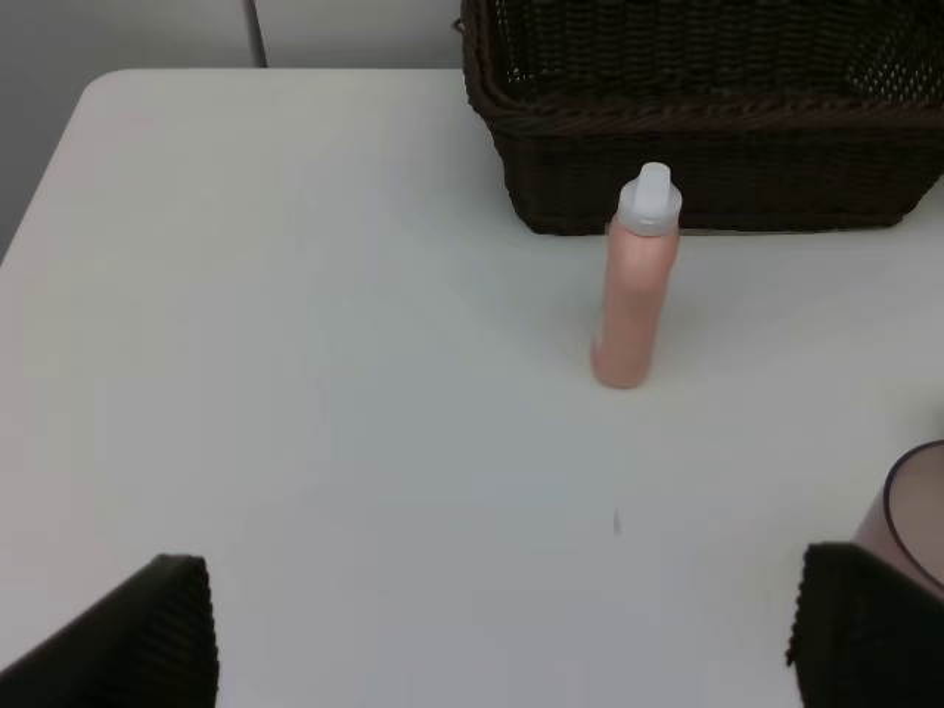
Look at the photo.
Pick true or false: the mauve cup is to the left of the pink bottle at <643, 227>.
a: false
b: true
a
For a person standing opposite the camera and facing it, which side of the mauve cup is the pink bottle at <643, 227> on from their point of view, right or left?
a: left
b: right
b
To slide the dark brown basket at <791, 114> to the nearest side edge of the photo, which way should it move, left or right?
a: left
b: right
b
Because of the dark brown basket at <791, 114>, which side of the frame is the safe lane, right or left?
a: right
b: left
b
